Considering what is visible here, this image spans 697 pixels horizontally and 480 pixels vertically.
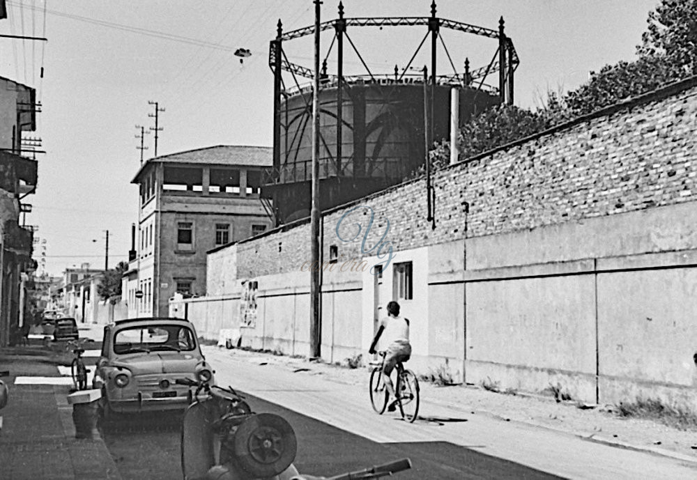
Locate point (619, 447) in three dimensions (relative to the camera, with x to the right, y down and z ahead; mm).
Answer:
(3266, 2499, 10828)

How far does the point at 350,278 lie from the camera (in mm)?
25969

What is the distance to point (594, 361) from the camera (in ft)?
47.0

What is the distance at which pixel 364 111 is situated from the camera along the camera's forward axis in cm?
3809

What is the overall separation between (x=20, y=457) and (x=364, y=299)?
15.3 m

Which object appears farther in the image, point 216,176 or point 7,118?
point 216,176

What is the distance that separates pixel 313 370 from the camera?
24688mm

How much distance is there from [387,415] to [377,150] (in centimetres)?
2485

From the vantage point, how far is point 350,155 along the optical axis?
38.0 metres

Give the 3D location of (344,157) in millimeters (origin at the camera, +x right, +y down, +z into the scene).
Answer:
(-162, -3504, 38031)

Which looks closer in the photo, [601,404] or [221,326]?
[601,404]

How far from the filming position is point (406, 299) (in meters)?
21.8

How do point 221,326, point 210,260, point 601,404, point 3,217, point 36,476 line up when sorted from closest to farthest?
point 36,476, point 601,404, point 3,217, point 221,326, point 210,260

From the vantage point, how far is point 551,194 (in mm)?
16109

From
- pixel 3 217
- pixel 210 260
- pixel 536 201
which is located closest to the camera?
pixel 536 201

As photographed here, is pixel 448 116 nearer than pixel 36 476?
No

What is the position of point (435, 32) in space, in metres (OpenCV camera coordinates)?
(3.46, -8.21, 35.56)

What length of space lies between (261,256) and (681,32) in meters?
20.9

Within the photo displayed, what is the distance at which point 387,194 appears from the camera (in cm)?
2400

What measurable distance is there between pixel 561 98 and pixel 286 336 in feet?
41.3

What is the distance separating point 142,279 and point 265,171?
95.5 ft

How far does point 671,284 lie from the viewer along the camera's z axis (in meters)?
12.6

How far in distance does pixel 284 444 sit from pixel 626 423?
880 cm
